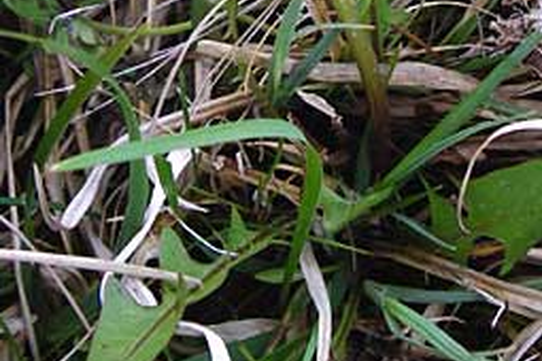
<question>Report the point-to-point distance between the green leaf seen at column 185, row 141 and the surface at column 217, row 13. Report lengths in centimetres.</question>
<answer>5.9</answer>
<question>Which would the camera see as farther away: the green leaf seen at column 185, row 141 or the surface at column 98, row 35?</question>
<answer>surface at column 98, row 35</answer>
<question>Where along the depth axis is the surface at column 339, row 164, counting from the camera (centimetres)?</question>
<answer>33.3</answer>
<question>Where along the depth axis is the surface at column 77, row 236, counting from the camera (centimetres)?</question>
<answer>33.4</answer>
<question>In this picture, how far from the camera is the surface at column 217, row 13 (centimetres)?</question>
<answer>34.0</answer>
